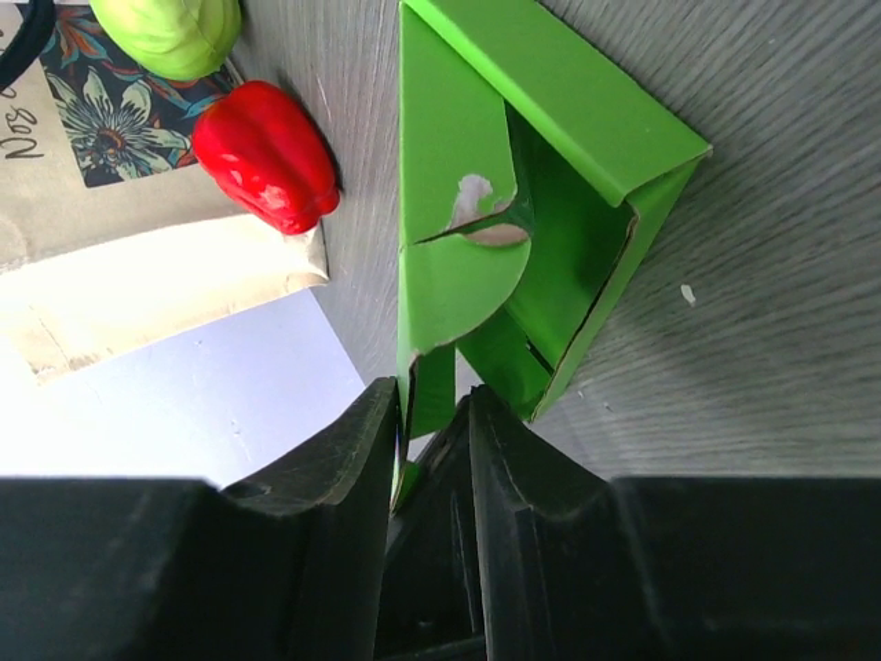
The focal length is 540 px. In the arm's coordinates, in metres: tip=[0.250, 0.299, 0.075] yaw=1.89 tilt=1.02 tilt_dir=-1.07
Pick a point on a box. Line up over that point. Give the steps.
Box: at (551, 193)
Where the gripper would land: (534, 338)
Error right in the image ≈ -0.013 m (measured in the arm's xy plane; from this camera angle, the point appears right of the landing spot)
Error up in the image ≈ 0.044 m
Image right, in the arm's axes = (cos(yaw), sin(yaw)) = (cos(1.89), sin(1.89)) = (-0.314, 0.949)
Image up, in the arm's axes = (-sin(yaw), cos(yaw)) = (-0.949, -0.314)
Move = error right × image right + error up × image up = -0.013 × (-0.314, 0.949) + 0.044 × (-0.949, -0.314) = (-0.038, -0.026) m
Goal = tip + move = (0.250, 0.299) + (-0.038, -0.026) = (0.212, 0.273) m
Length of the move = √((-0.038)² + (-0.026)²) = 0.046 m
Lined up before the move (within 0.02 m)? 0.046 ≥ 0.02, so no
